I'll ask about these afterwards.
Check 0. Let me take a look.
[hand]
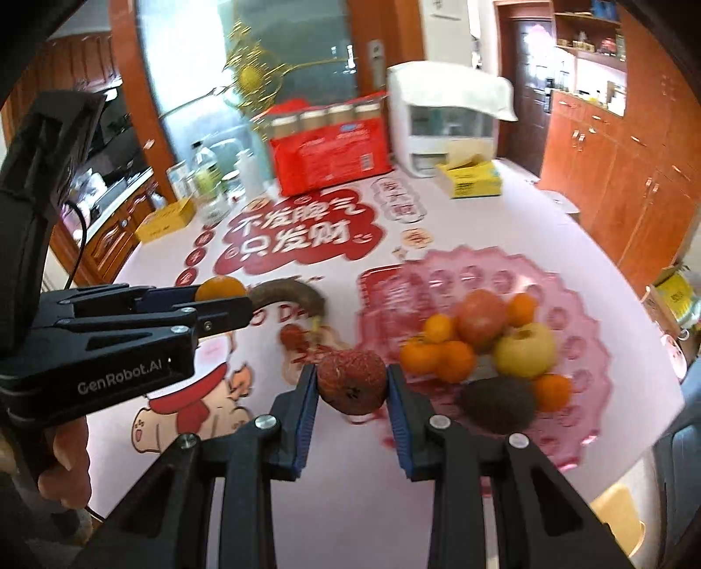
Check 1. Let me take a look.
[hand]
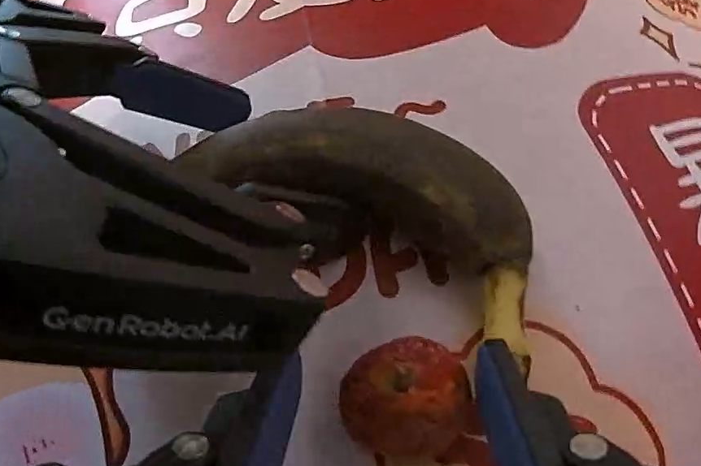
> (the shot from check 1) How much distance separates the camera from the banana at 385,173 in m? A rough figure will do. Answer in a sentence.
The range from the camera to the banana at 385,173 is 0.14 m.
